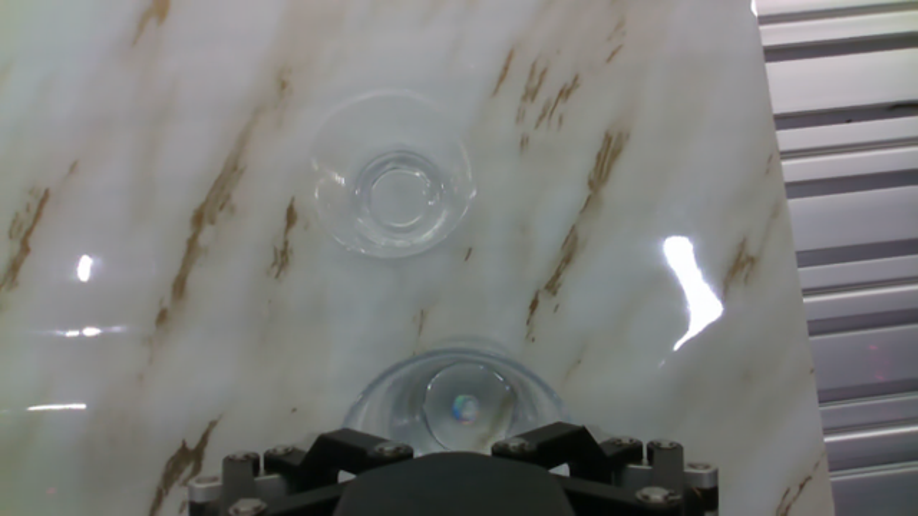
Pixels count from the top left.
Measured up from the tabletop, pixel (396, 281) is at zero centimetres.
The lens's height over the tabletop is thirty-six centimetres.
